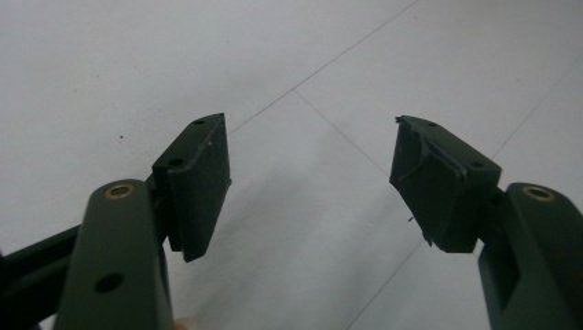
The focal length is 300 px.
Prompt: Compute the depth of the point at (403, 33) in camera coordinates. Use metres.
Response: 0.175 m

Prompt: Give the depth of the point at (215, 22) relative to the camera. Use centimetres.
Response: 16.9 cm

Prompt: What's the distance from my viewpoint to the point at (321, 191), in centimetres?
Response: 13.1 cm

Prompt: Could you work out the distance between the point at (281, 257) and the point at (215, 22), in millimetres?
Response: 134 mm

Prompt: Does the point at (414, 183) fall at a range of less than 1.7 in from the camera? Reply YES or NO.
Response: NO

